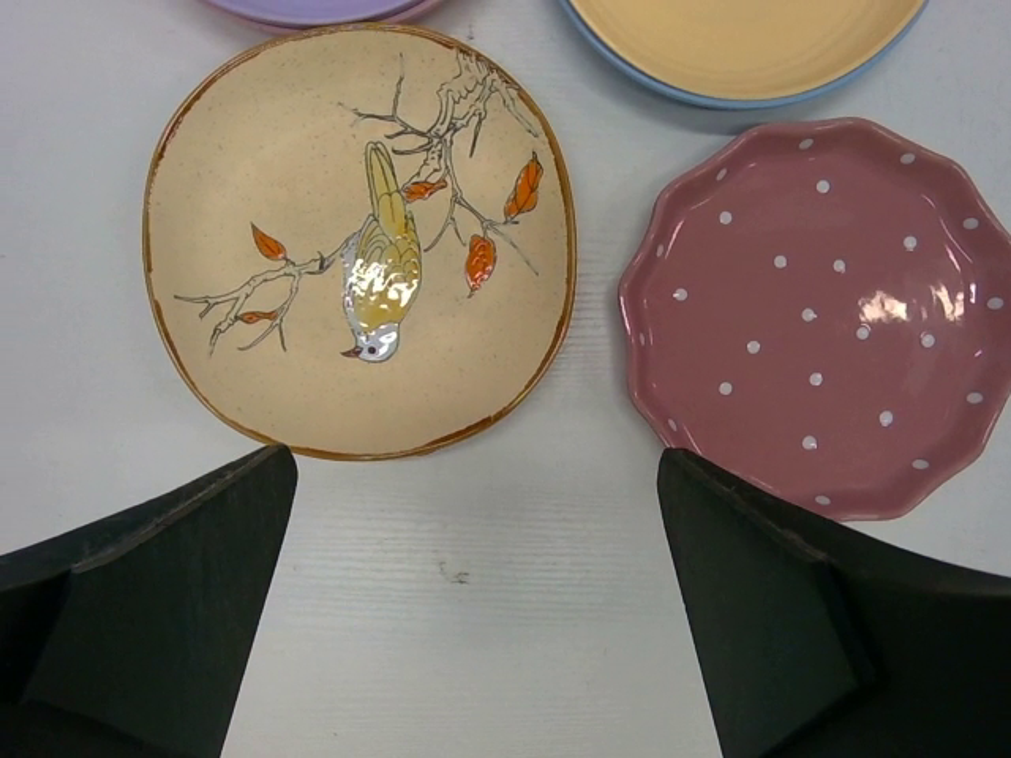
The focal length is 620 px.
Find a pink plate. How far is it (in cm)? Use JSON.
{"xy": [815, 285], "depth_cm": 30.2}
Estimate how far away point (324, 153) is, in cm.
28.9
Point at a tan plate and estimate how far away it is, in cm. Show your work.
Location: (359, 221)
Edges: (144, 242), (574, 242)
Size in pixels = 574 - 144 = 430 px
Real size ~ 19.3 cm
Depth = focal length * real size / size in pixels = 620 * 19.3 / 430 = 27.8 cm
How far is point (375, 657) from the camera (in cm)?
31.4
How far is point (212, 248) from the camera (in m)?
0.285
